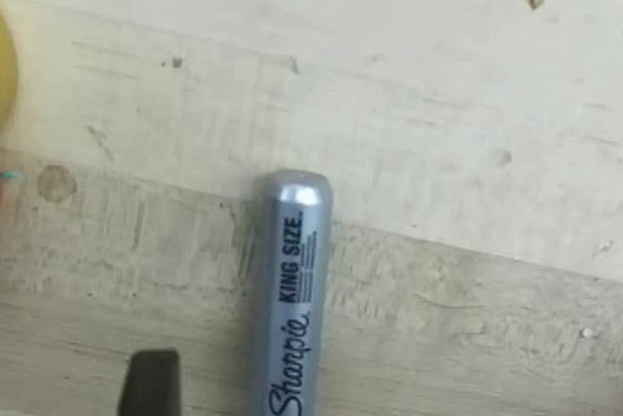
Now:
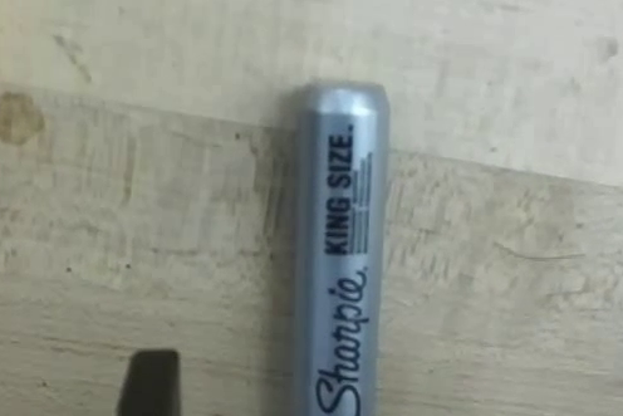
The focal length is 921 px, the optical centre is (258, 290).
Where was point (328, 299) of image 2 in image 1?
[280, 334]
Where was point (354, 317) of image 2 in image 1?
[299, 347]
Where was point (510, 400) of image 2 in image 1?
[422, 410]
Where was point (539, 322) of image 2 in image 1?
[446, 354]
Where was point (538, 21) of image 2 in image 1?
[451, 135]
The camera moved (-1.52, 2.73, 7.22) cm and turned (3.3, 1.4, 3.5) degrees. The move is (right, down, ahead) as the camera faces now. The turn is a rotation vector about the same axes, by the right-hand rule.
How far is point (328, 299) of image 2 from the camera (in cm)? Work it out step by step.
Same point in image 1: (280, 334)
Lens distortion: small
Without the rotation = (280, 334) rotated by (-3.3, -1.4, -3.5) degrees = (262, 387)
Parallax in y = 387 − 299 = 88 px
Pixels from centre = 387 − 290 = 97 px
Depth = (focal length × move down − pixels from centre × move ahead) ÷ parallax = (921 × 2.73 − 97 × 7.22) ÷ 88 = (2514.33 − 700.34) ÷ 88 = 1813.99 ÷ 88 = 20.6 cm
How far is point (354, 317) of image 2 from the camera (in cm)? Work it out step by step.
Same point in image 1: (299, 347)
Lens distortion: small
Without the rotation = (299, 347) rotated by (-3.3, -1.4, -3.5) degrees = (282, 398)
Parallax in y = 398 − 317 = 81 px
Pixels from centre = 398 − 290 = 108 px
Depth = (focal length × move down − pixels from centre × move ahead) ÷ parallax = (921 × 2.73 − 108 × 7.22) ÷ 81 = (2514.33 − 779.76) ÷ 81 = 1734.57 ÷ 81 = 21.4 cm
